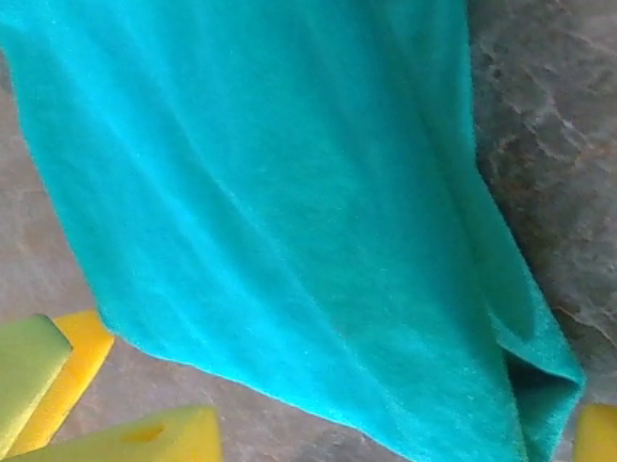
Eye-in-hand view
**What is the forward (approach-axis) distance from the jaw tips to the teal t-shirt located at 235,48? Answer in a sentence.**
Only counting the approach direction, the teal t-shirt located at 235,48 is forward of the fingertip plane by 2.1 centimeters.

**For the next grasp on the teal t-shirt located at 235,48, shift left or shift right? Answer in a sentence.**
In this image, the teal t-shirt located at 235,48 sits on the gripper's left.

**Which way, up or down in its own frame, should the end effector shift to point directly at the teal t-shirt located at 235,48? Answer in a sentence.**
In the gripper's frame, pointing straight at the teal t-shirt located at 235,48 requires the gripper to move up.

